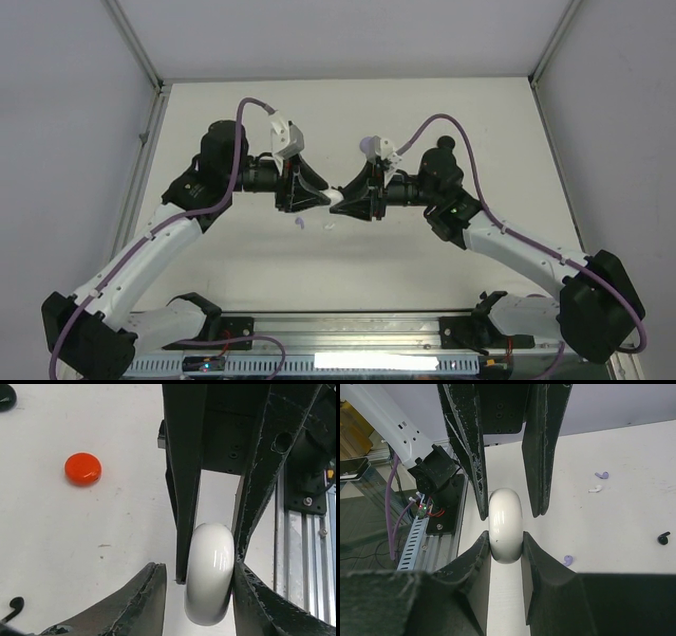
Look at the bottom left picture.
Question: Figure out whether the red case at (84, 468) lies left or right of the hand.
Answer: left

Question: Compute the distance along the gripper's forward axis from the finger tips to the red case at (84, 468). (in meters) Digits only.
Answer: 0.268

